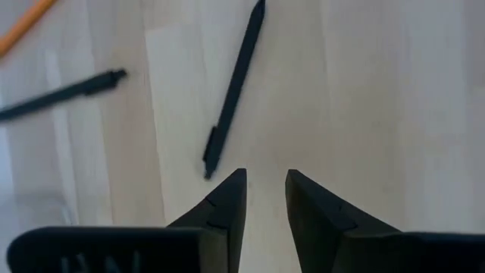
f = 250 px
**Question:** Tool tip moves 7 centimeters along its heading. Still short of the orange pencil afterwards? (Y/N)
**Answer:** Y

**Question:** What would it take, sideways and vertically, for the arm to point at the orange pencil? I need it in cm.
**Answer:** left by 19.5 centimeters, up by 8.3 centimeters

